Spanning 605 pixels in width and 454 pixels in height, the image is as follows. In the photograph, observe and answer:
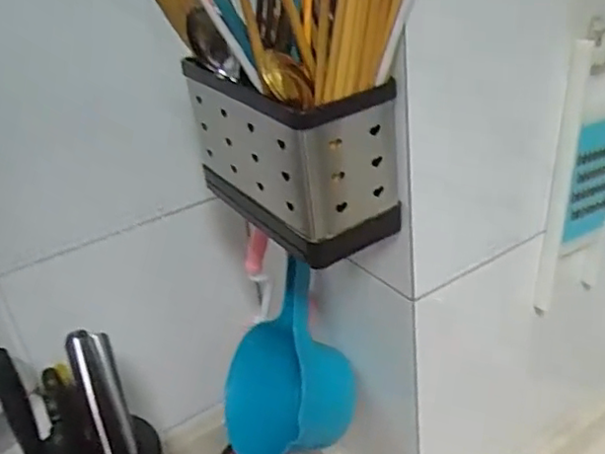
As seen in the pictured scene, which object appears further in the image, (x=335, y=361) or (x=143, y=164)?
(x=143, y=164)

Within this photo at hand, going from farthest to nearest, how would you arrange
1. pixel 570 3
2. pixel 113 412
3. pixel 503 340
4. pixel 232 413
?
pixel 503 340
pixel 232 413
pixel 113 412
pixel 570 3

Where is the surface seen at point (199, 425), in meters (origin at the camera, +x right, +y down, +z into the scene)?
(-0.139, 0.271, 0.863)

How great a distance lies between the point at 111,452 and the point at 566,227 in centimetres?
49.0

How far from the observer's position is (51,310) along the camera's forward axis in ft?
2.445

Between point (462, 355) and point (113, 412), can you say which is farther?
point (462, 355)

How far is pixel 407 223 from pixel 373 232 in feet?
0.110

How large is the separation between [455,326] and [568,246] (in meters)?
0.174

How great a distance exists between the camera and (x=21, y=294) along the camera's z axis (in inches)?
28.07

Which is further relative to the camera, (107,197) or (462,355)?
(107,197)

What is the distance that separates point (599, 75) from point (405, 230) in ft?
0.758

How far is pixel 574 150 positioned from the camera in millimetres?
565

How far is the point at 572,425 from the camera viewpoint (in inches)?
31.13

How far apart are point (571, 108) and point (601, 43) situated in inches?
2.54

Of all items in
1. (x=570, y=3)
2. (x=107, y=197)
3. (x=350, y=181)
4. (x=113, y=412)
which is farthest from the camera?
(x=107, y=197)

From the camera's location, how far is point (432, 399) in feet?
2.344

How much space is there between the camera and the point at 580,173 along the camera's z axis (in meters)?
0.586

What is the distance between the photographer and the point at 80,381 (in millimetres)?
600

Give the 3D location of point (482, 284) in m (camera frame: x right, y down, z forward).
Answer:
(0.217, 0.070, 0.746)

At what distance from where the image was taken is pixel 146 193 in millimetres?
907

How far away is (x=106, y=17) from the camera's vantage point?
806 mm

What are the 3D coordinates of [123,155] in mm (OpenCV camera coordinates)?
(-243, -98, 869)

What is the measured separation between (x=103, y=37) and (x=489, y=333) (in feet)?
1.993
